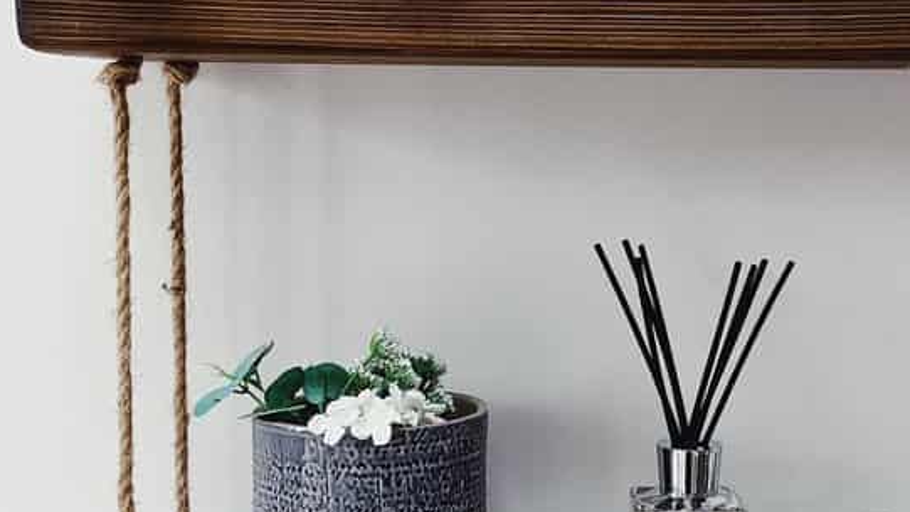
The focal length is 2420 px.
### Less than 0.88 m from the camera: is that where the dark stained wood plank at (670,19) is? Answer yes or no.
no

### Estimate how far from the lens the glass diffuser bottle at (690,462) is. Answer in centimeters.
Its depth is about 127.5 cm.

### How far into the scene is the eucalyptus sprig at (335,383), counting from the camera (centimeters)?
Roughly 124.6 cm from the viewpoint.

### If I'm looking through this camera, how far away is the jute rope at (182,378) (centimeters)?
Its depth is about 133.4 cm.

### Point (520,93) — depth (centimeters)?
Estimated at 136.1 cm.

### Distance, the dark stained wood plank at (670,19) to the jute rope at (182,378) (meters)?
Best guess: 0.356 m.

